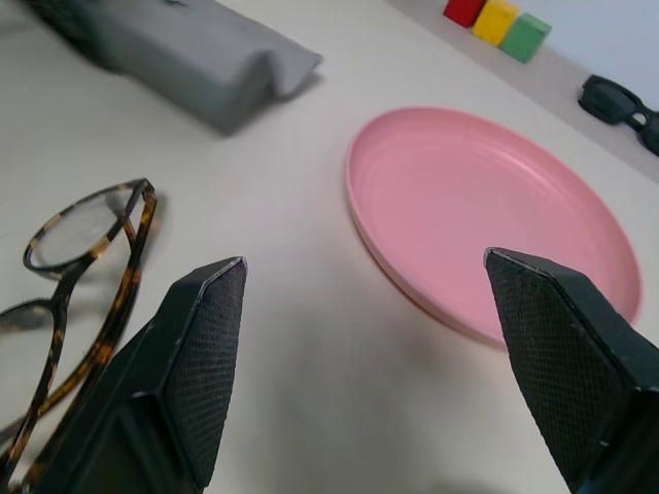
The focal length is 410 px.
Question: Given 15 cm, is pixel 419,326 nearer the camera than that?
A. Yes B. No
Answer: B

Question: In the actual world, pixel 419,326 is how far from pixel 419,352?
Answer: 1.5 cm

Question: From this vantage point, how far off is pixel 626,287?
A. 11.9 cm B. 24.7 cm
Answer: B

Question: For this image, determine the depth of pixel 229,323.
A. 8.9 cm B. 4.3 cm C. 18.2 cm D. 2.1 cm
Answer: A

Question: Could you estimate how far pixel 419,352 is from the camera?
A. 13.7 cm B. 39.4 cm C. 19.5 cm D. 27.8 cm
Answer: C

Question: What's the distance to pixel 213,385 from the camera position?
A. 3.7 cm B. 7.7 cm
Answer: B

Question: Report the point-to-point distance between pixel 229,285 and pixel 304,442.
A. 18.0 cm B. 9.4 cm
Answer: B

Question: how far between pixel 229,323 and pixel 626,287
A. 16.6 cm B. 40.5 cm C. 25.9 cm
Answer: C

